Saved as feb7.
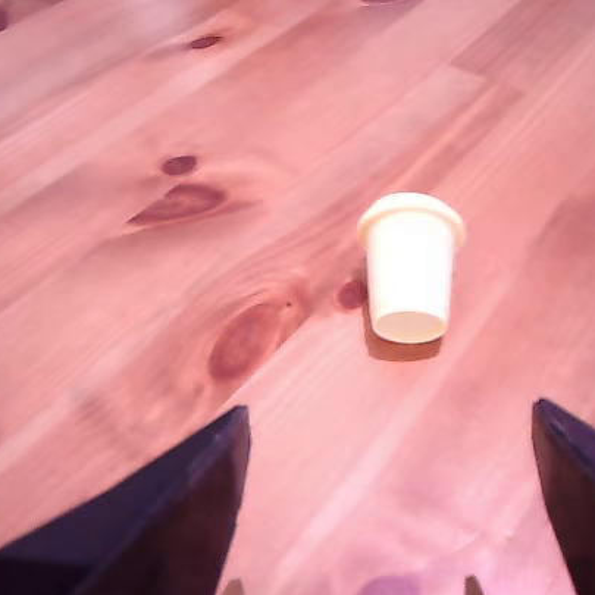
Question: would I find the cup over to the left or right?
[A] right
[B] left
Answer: A

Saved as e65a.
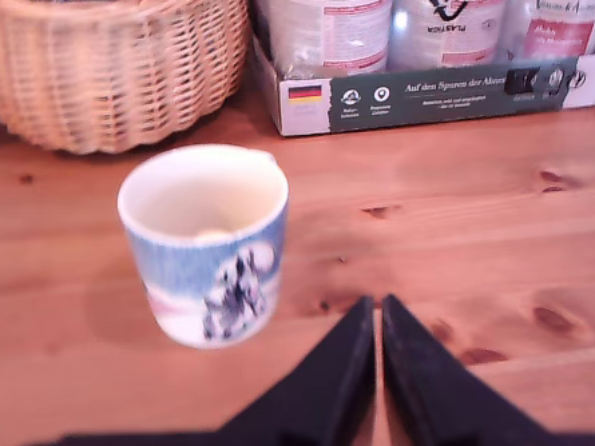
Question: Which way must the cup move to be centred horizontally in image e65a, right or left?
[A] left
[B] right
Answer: B

